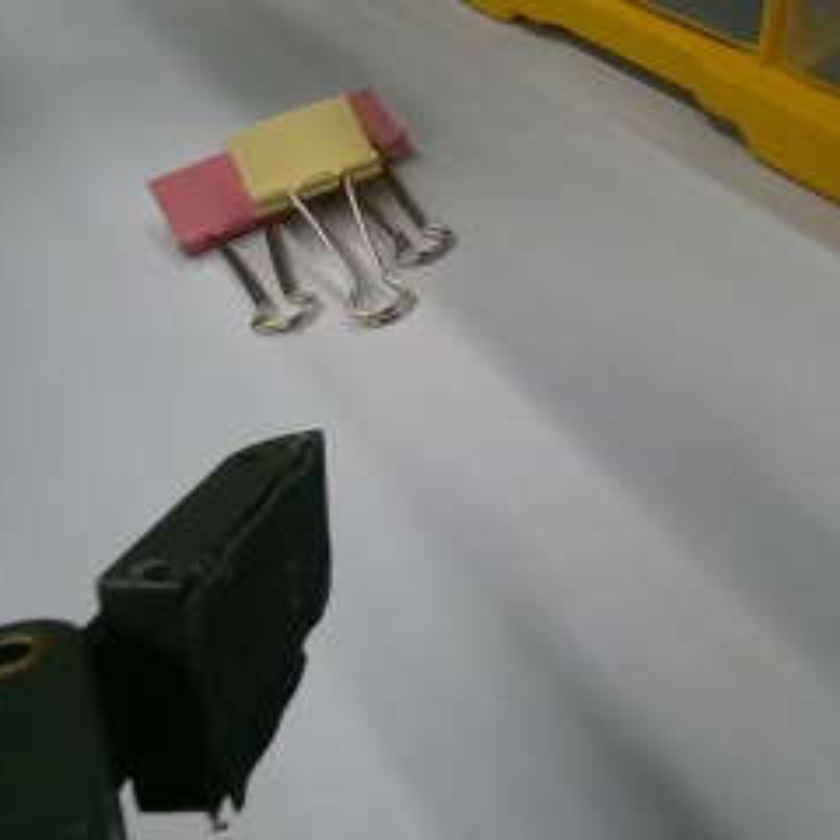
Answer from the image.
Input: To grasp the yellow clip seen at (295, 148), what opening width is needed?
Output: 2.7 cm
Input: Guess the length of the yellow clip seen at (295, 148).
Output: 4.1 cm
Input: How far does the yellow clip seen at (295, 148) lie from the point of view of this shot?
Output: 23.7 cm
